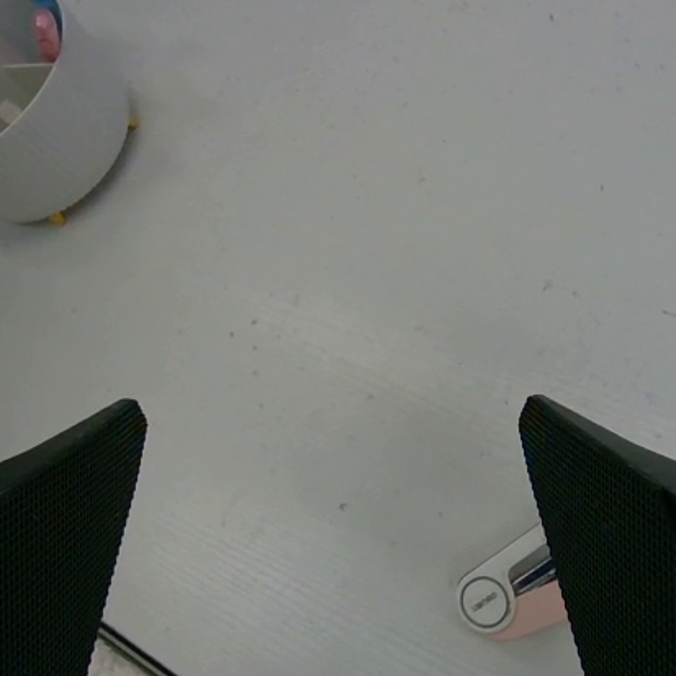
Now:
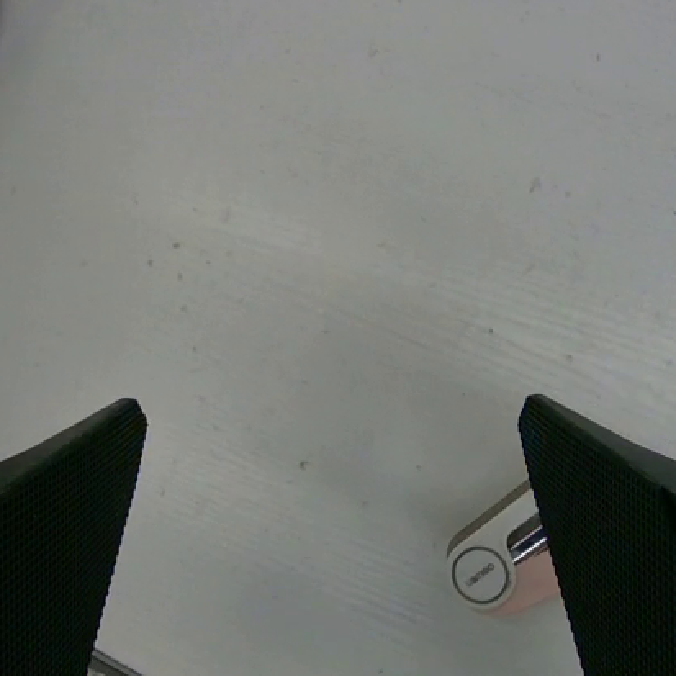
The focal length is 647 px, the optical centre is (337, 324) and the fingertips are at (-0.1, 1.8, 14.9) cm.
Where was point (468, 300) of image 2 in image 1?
[489, 376]
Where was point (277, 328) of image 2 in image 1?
[330, 392]
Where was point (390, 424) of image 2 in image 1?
[418, 476]
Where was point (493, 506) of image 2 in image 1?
[500, 547]
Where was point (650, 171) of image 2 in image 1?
[644, 277]
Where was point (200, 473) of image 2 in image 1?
[256, 509]
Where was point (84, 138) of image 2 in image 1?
[190, 237]
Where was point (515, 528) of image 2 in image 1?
[517, 561]
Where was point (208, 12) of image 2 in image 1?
[295, 146]
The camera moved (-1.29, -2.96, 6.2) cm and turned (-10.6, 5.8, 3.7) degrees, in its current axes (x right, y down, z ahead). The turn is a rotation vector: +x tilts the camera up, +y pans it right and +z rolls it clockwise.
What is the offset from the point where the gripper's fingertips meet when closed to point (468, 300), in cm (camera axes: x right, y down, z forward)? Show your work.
In image 1: (489, 376)
Lens distortion: small
With the camera's turn undone = (489, 376) rotated by (10.6, -5.8, -3.7) degrees = (421, 248)
Shift in y = 248 − 300 = -52 px
Pixels from centre = 248 − 324 = -76 px
Depth = (focal length × move down − pixels from centre × move ahead) ÷ shift = (647 × (-2.96) − (-76) × 6.2) ÷ (-52) = (-1915.12 − (-471.2)) ÷ (-52) = -1443.92 ÷ (-52) = 27.8 cm
Right of the camera = (x − centre x) × depth ÷ focal length = (468 − 337) × 27.8 ÷ 647 = 5.6 cm
Down from the camera = (y − centre y) × depth ÷ focal length = (300 − 324) × 27.8 ÷ 647 = -1.0 cm
From the fingertips = (right, down, depth) − fingertips = (5.6, -1.0, 27.8) − (-0.1, 1.8, 14.9) = (5.7, -2.8, 12.9) cm
Between the fingers? no
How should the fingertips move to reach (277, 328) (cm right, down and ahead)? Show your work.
In image 1: (330, 392)
Lens distortion: small
With the camera's turn undone = (330, 392) rotated by (10.6, -5.8, -3.7) degrees = (265, 274)
Shift in y = 274 − 328 = -54 px
Pixels from centre = 274 − 324 = -50 px
Depth = (focal length × move down − pixels from centre × move ahead) ÷ shift = (647 × (-2.96) − (-50) × 6.2) ÷ (-54) = (-1915.12 − (-310)) ÷ (-54) = -1605.12 ÷ (-54) = 29.7 cm
Right of the camera = (x − centre x) × depth ÷ focal length = (277 − 337) × 29.7 ÷ 647 = -2.8 cm
Down from the camera = (y − centre y) × depth ÷ focal length = (328 − 324) × 29.7 ÷ 647 = 0.2 cm
From the fingertips = (right, down, depth) − fingertips = (-2.8, 0.2, 29.7) − (-0.1, 1.8, 14.9) = (-2.7, -1.6, 14.8) cm
Between the fingers? no
